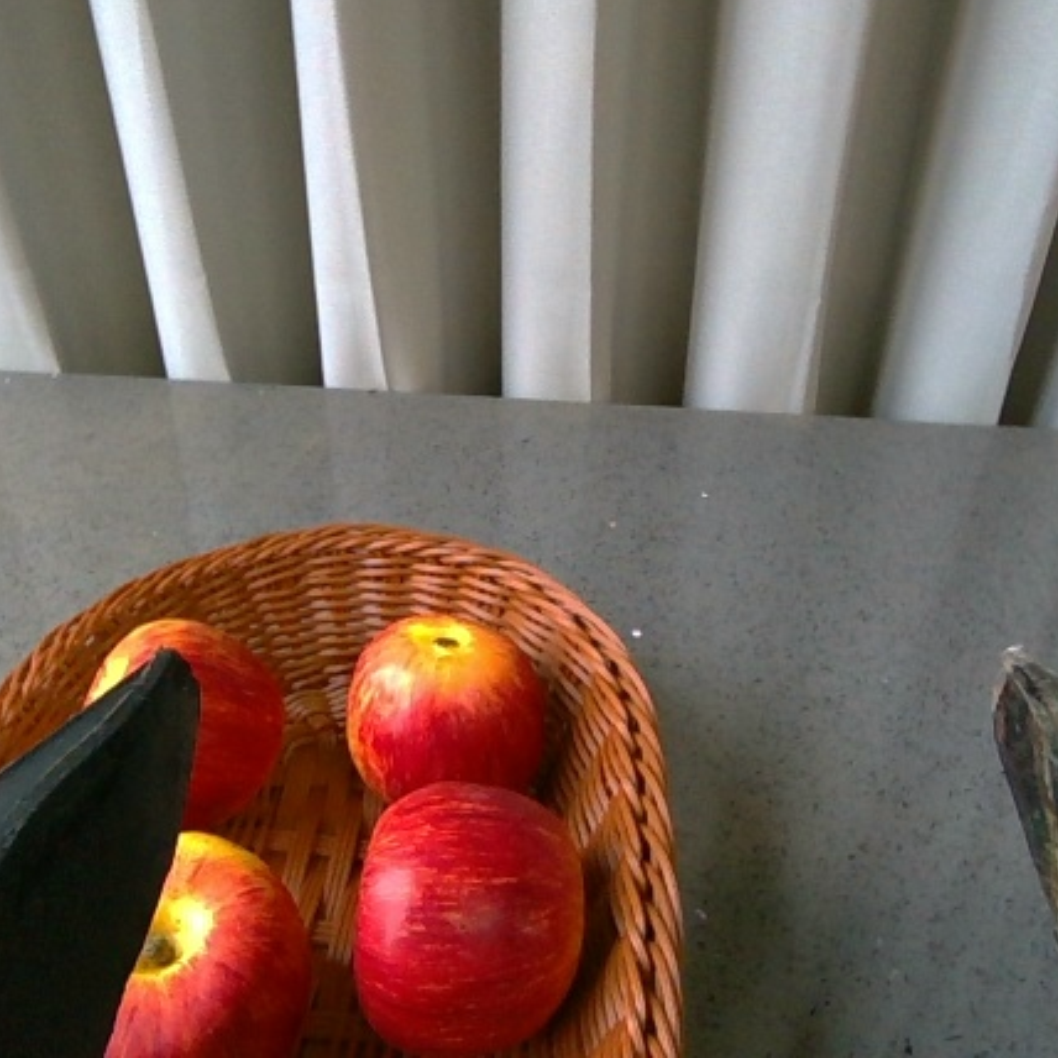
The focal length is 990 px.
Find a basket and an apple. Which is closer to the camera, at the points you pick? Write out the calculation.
Basket: pixel (305, 594), depth: about 43.1 cm
Apple: pixel (468, 896), depth: about 25.6 cm
Depths: 25.6 < 43.1
Closer: apple
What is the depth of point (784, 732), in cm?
42.9
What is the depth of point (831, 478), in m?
0.614
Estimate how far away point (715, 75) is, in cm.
60.1
